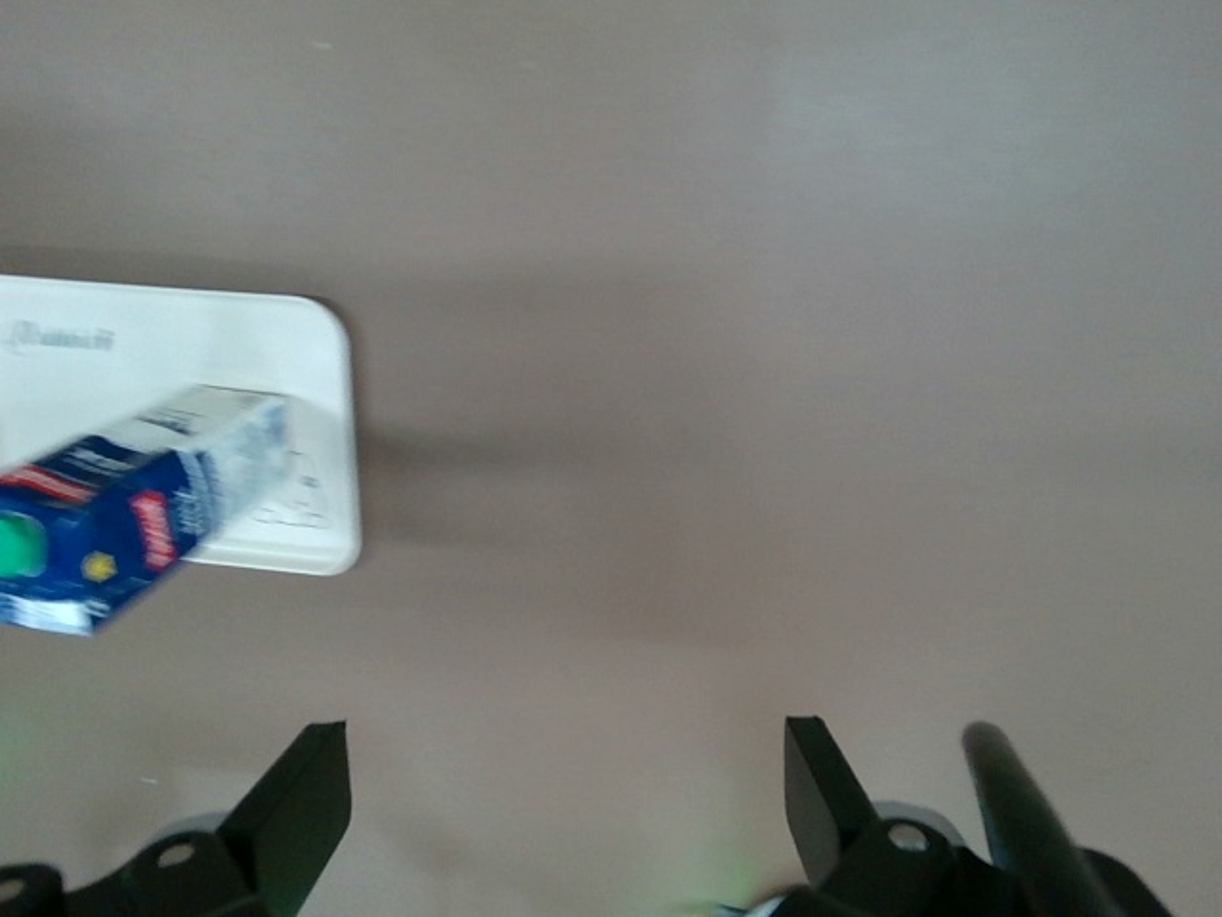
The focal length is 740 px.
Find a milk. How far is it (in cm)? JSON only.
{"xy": [113, 518], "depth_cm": 39.7}
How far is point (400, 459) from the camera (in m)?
0.561
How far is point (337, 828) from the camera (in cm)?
14.2
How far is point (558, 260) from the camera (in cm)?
49.9
